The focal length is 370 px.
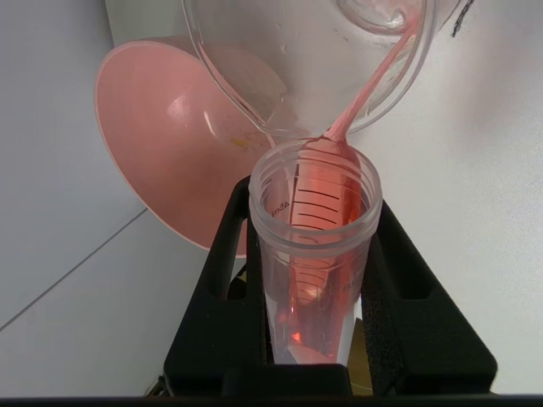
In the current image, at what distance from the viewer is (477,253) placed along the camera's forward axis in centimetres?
24.8

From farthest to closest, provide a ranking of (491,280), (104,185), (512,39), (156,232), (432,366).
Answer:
1. (156,232)
2. (104,185)
3. (491,280)
4. (512,39)
5. (432,366)

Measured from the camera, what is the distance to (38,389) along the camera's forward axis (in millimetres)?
406

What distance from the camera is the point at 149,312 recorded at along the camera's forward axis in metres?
0.561

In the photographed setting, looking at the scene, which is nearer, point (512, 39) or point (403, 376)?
point (403, 376)

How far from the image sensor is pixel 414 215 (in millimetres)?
256

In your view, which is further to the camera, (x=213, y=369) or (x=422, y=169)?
(x=422, y=169)

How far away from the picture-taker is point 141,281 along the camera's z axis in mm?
502

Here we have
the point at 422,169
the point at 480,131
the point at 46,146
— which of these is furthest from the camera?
the point at 46,146

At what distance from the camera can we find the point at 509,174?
0.672 feet

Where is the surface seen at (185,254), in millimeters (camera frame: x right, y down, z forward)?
(-137, 81, 586)

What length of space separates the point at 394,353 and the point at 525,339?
27.3 centimetres

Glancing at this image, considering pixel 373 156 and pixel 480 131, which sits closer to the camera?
pixel 480 131

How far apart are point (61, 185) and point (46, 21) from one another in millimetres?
134

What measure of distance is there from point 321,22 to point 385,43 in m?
0.038

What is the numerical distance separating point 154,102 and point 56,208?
0.147 metres

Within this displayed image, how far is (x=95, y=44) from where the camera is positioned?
29.0cm

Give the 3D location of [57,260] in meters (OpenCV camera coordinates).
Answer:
(-0.205, 0.055, 0.351)

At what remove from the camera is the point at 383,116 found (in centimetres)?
22.3

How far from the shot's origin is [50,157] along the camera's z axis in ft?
0.979

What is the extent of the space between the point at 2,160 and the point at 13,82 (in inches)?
2.26

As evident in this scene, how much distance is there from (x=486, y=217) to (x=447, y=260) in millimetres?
50

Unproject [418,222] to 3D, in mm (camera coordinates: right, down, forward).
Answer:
(105, 13, 258)
